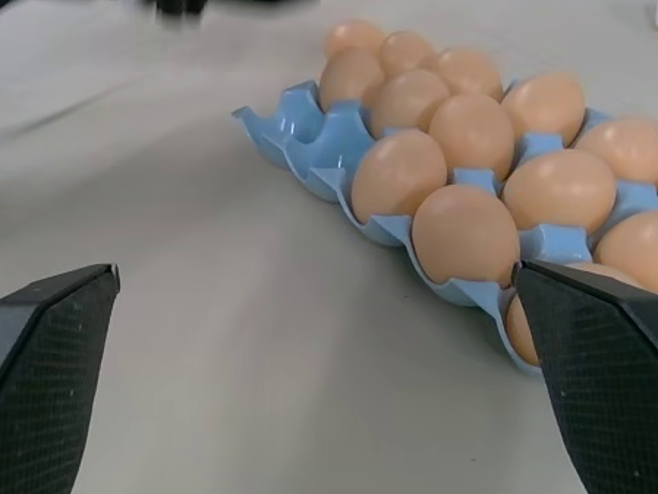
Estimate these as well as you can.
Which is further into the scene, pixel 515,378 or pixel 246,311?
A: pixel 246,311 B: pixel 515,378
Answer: A
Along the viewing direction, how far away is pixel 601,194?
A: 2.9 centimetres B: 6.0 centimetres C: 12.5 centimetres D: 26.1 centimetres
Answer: D
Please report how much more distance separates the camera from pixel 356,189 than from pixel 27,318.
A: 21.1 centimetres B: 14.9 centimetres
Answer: A
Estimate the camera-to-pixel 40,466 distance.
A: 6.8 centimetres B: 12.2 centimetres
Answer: A
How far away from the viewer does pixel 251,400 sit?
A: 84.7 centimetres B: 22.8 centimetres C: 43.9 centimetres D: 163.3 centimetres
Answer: B
